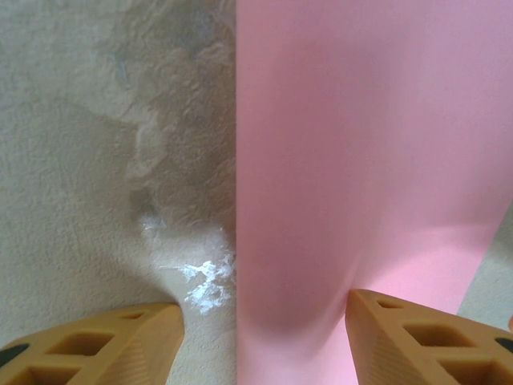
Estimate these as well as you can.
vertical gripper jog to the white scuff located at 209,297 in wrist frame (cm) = 0.5 up
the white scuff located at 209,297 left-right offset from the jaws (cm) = 1.3 left
